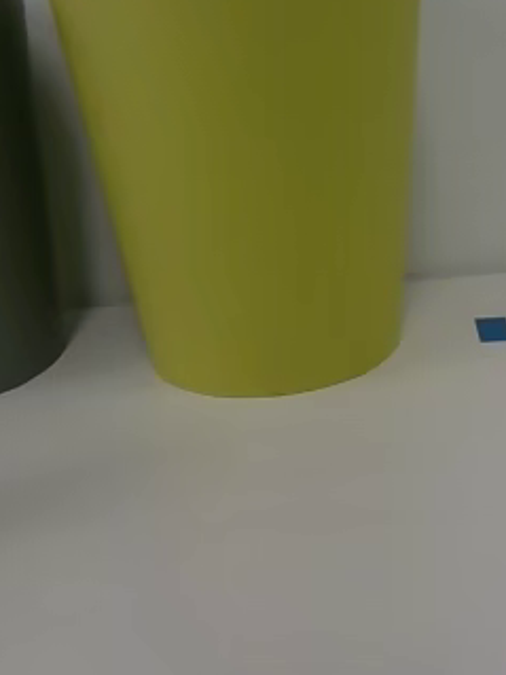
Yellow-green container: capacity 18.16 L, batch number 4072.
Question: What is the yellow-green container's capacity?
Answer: The yellow-green container's capacity is 18.16 L.

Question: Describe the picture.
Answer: A yellow-green tapered container stands on a white surface against a pale wall, with a dark gray container partly visible at the left and a small blue mark at the right.

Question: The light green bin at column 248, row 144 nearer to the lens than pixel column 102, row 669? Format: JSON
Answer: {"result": false}

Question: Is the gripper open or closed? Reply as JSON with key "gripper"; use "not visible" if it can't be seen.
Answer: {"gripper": "not visible"}

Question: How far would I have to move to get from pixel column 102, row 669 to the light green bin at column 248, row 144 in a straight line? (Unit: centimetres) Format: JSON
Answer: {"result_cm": 24.7}

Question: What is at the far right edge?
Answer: It is a small flat blue rectangle, possibly a piece of tape, on the white surface.

